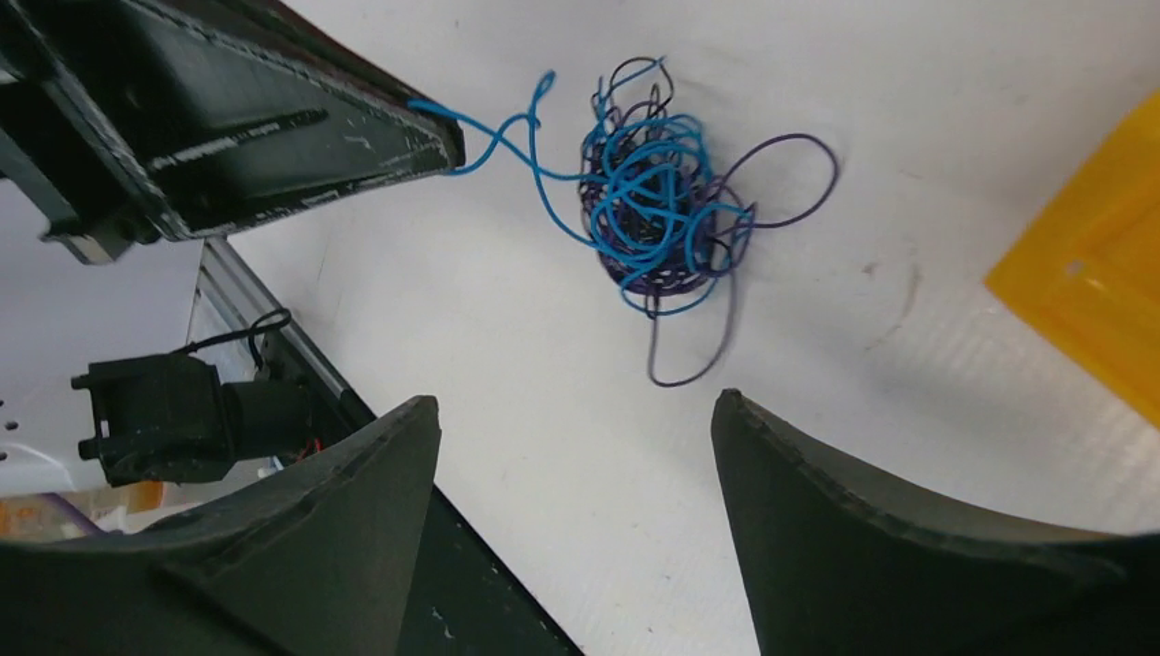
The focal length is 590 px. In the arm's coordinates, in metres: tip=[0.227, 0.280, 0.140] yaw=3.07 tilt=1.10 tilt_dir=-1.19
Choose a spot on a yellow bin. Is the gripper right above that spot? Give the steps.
Yellow bin: at (1073, 279)
Going straight down, the gripper lands at: (775, 387)
Offset right in the image ≈ 0.097 m
Offset up in the image ≈ 0.032 m
Image right, in the arm's axes = (cos(yaw), sin(yaw)) = (cos(3.07), sin(3.07)) = (-0.997, 0.072)
Image up, in the arm's axes = (-sin(yaw), cos(yaw)) = (-0.072, -0.997)
Move = offset right × image right + offset up × image up = 0.097 × (-0.997, 0.072) + 0.032 × (-0.072, -0.997) = (-0.099, -0.025) m
Goal = tip + move = (0.227, 0.280) + (-0.099, -0.025) = (0.128, 0.255) m
Distance to move = √((-0.099)² + (-0.025)²) = 0.102 m
Lined up (within 0.02 m)? 0.102 ≥ 0.02, so no
